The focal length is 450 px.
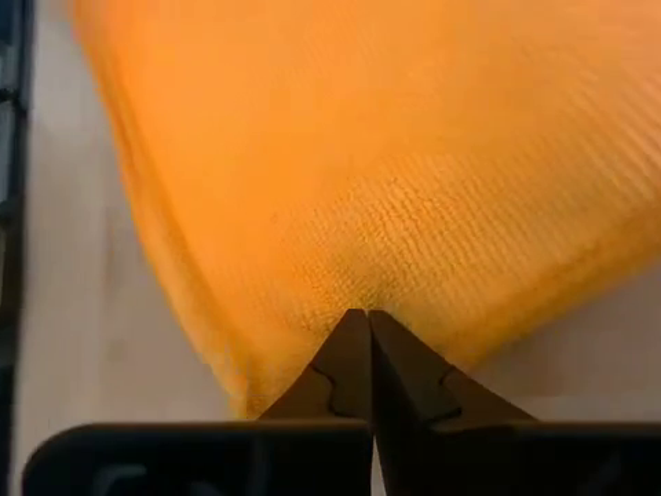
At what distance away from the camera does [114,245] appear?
0.179 meters

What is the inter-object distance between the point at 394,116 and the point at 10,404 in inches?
7.98

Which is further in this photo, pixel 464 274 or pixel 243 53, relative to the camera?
pixel 243 53

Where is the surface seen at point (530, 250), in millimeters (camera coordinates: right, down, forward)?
(48, 0, 106)

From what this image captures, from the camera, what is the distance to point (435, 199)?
0.119m

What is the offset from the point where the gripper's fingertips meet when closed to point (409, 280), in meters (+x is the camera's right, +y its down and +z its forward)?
(0.010, -0.011, 0.009)

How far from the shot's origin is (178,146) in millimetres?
165

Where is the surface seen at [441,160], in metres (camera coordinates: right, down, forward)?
(0.030, -0.023, 0.120)

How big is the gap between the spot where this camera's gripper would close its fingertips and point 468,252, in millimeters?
30

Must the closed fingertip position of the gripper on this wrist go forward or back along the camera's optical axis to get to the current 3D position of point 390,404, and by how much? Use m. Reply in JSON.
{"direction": "back", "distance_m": 0.029}

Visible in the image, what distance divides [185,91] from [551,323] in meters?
0.146

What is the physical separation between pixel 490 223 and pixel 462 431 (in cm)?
7.0

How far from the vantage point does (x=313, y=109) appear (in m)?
0.143

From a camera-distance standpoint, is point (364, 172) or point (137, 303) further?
point (137, 303)

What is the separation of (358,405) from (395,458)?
0.075 feet

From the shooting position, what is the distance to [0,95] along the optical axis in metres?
0.237

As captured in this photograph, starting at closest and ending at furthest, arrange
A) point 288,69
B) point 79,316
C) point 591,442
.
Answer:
point 591,442, point 288,69, point 79,316

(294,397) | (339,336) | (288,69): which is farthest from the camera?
(288,69)

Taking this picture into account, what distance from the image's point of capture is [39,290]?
0.199 meters

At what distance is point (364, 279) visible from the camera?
12.5 cm

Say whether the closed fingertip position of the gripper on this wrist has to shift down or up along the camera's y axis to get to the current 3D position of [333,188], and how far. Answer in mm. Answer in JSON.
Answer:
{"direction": "up", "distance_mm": 37}

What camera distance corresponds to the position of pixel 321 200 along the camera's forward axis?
0.136 metres

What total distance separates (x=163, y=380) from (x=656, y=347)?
0.470 ft

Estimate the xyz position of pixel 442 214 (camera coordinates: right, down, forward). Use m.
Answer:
(0.029, -0.009, 0.117)

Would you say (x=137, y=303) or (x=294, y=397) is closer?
(x=294, y=397)

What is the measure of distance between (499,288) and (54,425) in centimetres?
18.0

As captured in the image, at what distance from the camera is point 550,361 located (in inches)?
3.93
